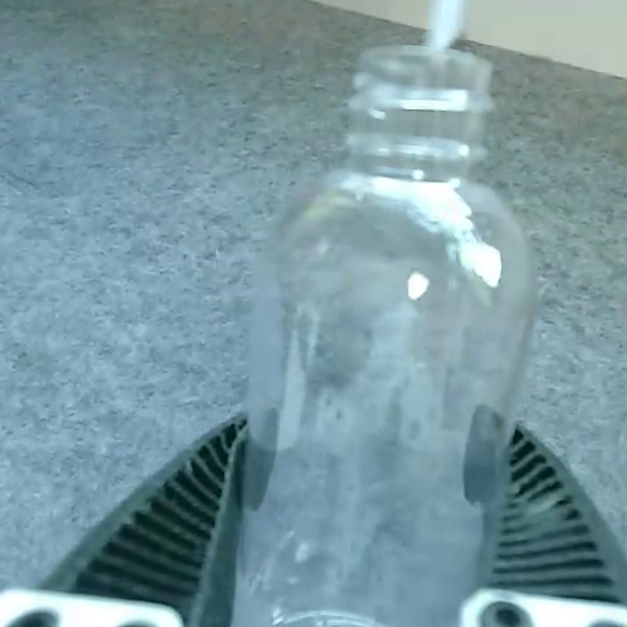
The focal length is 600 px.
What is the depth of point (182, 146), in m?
0.34
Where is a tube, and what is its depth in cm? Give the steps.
Position in the image: (446, 14)
Endpoints: (431, 15), (466, 20)
Size in the image = √((466 − 431)² + (20 − 15)²) = 35 px
Real size ≈ 2.6 cm
Depth = focal length × real size / size in the image = 600 × 2.6 / 35 = 44.6 cm
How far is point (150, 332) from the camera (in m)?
0.25
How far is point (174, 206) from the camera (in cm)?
30.5
